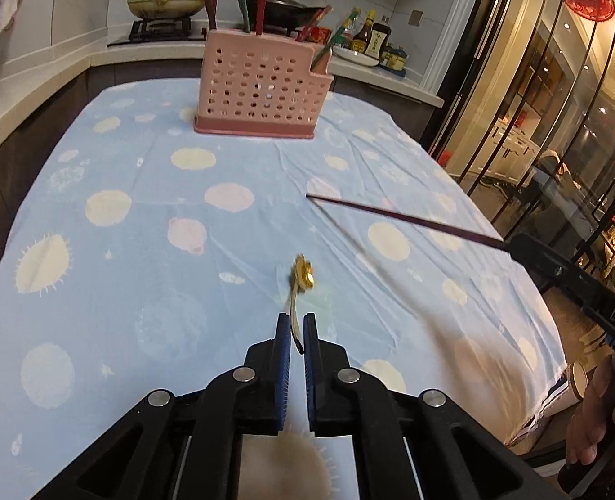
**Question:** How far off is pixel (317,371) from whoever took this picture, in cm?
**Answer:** 8.3 cm

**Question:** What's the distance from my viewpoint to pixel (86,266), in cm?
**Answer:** 16.6 cm

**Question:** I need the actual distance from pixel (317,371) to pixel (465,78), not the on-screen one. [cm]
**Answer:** 136.3 cm

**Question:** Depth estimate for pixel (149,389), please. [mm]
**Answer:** 131 mm

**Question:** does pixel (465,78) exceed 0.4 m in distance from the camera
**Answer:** Yes

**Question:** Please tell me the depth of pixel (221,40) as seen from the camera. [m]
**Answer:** 0.248 m

